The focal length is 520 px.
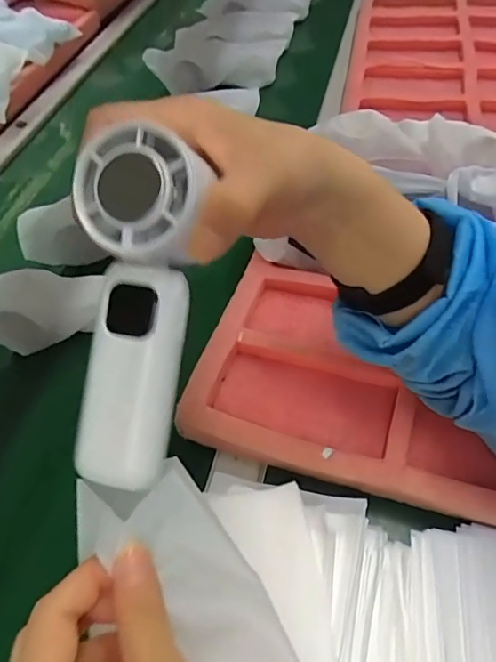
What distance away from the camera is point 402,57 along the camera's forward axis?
2.522 feet

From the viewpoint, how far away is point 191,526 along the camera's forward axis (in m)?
0.24

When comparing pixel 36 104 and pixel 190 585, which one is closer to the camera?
pixel 190 585

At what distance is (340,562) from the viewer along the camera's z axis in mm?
319

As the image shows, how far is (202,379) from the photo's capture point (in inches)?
16.40

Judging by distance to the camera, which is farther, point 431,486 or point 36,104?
point 36,104

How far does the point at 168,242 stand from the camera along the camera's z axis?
210mm

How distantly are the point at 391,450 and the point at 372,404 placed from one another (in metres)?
0.04

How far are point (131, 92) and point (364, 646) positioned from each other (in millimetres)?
1094

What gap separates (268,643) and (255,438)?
0.16 meters

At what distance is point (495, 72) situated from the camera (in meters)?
0.73

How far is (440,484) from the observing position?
0.35m

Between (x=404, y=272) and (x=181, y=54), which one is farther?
(x=181, y=54)

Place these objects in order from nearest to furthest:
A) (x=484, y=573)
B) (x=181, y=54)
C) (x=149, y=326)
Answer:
(x=149, y=326) → (x=484, y=573) → (x=181, y=54)

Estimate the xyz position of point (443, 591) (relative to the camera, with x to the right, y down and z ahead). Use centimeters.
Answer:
(12.2, 16.3, 32.4)

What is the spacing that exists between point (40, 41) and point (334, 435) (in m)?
0.75

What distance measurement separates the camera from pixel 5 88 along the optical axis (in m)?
0.71

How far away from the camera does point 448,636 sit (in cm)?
30.9

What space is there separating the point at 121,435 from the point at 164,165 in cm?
11.4

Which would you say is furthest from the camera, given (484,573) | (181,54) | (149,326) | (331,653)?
(181,54)

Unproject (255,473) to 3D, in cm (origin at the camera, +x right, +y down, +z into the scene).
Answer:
(0.6, 11.2, 40.4)

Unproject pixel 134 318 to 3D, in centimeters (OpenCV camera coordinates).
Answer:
(-4.9, -0.5, 22.4)

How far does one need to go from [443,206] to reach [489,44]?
0.59 meters
